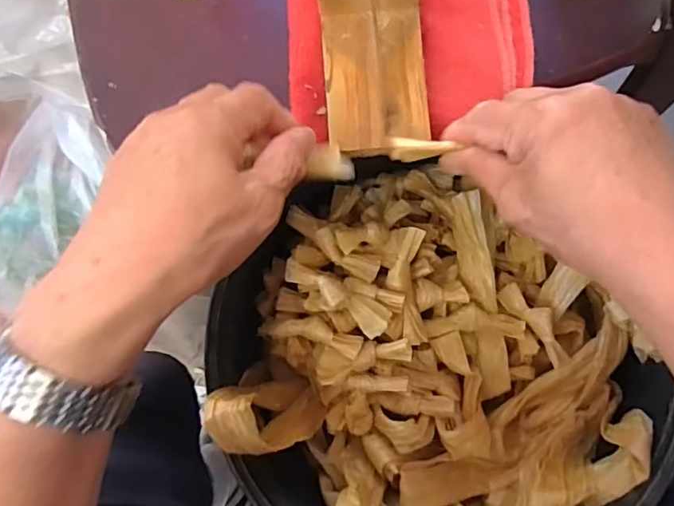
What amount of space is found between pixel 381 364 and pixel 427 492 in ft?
0.317

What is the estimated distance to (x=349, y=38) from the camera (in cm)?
34.2

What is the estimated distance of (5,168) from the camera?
497 mm

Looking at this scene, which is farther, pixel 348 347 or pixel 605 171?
pixel 348 347

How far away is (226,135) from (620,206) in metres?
0.172

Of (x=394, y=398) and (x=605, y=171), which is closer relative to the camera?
(x=605, y=171)

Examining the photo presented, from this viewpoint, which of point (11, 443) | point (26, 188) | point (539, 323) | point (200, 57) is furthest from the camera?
point (26, 188)

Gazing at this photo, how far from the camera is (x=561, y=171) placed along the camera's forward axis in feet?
0.760

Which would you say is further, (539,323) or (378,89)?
(539,323)

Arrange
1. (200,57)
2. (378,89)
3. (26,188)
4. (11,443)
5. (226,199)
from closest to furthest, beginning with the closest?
(11,443) → (226,199) → (378,89) → (200,57) → (26,188)

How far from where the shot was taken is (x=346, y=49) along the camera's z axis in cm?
34.2

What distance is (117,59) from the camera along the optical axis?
379mm

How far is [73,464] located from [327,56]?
248 mm

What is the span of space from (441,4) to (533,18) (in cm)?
6.3

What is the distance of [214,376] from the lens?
0.388 meters

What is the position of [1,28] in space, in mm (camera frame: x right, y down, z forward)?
(-240, -163, 432)

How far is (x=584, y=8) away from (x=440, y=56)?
0.107 m

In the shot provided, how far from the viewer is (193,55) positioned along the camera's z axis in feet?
1.253

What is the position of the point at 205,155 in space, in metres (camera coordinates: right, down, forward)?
(-0.055, -0.042, 0.247)

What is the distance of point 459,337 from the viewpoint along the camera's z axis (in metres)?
0.433

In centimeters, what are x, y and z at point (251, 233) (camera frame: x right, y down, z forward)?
(-3.7, -0.9, 25.8)

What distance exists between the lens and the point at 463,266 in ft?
1.467

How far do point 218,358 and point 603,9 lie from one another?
1.140 feet
